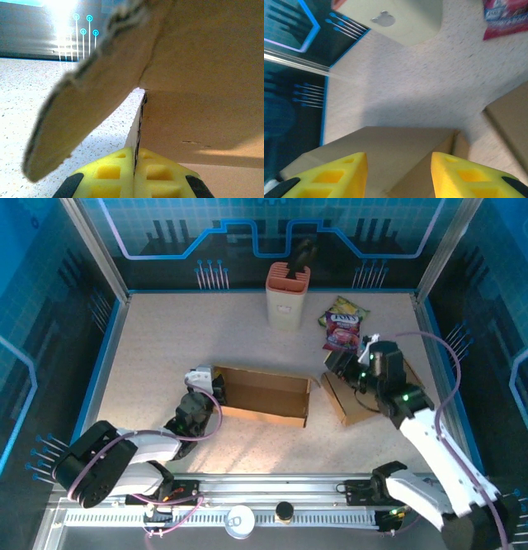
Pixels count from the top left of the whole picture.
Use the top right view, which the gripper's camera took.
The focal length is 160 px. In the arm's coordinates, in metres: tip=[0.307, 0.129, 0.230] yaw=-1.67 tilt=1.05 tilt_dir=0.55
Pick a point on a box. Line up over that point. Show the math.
Box: pixel (400, 144)
Spot straight below the gripper: (506, 153)
Gap right in the picture ≈ -0.124 m
Gap up in the picture ≈ 0.016 m
Picture right, in the arm's axes = (cos(yaw), sin(yaw)) = (cos(-1.67), sin(-1.67)) = (-0.099, -0.995)
Picture up, in the arm's axes = (-sin(yaw), cos(yaw)) = (0.995, -0.099)
Move = gap right × picture right + gap up × picture up = -0.124 × (-0.099, -0.995) + 0.016 × (0.995, -0.099) = (0.028, 0.122) m
Goal = tip + move = (0.307, 0.129) + (0.028, 0.122) = (0.335, 0.251) m
Length of the move = √(0.028² + 0.122²) = 0.125 m
Already lined up (within 0.02 m)? 0.125 ≥ 0.02, so no
